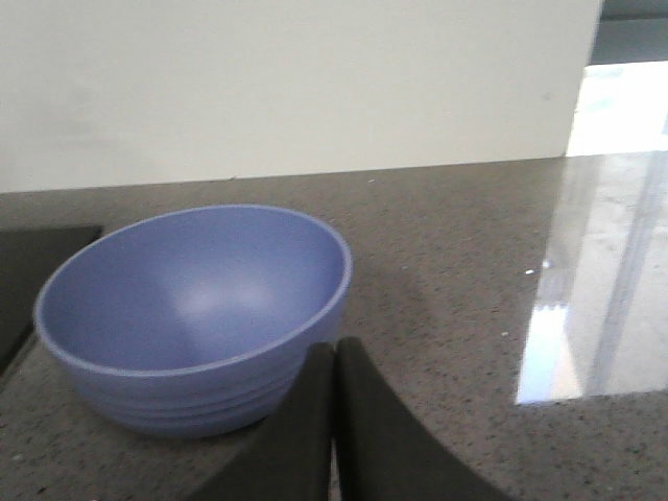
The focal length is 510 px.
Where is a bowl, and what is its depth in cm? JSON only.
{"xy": [182, 323], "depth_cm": 31.4}
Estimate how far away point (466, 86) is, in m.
0.545
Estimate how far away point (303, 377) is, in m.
0.094
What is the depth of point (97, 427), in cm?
26.3
